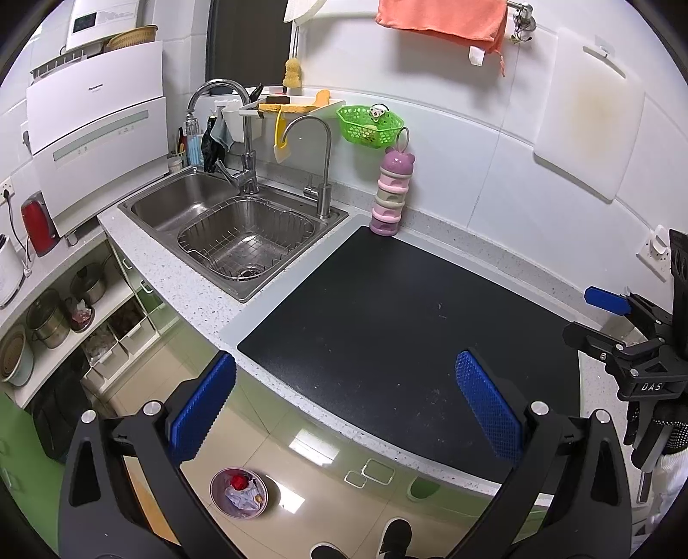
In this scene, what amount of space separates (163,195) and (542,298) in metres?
1.32

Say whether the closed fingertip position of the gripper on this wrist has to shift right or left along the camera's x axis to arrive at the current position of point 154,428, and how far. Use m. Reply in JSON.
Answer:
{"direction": "left", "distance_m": 0.056}

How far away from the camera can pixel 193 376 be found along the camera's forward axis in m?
1.11

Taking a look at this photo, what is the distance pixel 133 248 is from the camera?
0.53 metres

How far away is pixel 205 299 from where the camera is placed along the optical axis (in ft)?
1.48

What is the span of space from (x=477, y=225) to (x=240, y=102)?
781mm

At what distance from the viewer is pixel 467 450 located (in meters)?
0.30

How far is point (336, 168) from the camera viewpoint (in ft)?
2.38

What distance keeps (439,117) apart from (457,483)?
27.66 inches

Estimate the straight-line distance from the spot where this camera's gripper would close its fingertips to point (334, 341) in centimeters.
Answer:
30.1

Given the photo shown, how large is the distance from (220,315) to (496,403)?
44.9 centimetres

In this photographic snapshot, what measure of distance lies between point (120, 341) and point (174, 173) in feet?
2.75

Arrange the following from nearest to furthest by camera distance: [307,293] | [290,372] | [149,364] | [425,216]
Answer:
1. [290,372]
2. [307,293]
3. [425,216]
4. [149,364]

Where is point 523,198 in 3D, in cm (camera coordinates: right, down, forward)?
(42.4, -18.9, 50.1)

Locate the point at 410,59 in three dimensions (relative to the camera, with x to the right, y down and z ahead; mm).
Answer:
(154, -505, 442)

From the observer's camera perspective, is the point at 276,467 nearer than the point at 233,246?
No

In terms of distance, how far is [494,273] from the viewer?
2.001ft

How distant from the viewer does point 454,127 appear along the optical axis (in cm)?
49.7

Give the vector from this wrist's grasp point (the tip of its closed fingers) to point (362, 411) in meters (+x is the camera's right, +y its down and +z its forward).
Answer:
(0.026, 0.152, 0.209)

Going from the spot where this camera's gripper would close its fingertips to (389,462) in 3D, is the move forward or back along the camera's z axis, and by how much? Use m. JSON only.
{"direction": "forward", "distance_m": 0.169}

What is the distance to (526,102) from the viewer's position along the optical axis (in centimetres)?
37.0

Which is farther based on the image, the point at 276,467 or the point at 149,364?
the point at 149,364

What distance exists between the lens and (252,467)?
851 mm

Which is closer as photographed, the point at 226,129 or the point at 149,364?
the point at 226,129

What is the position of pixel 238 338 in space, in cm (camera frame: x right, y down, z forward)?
(-17.3, 9.9, 40.3)

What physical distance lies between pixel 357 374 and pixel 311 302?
16.1 centimetres

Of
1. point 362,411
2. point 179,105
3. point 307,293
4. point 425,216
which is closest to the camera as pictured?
point 362,411
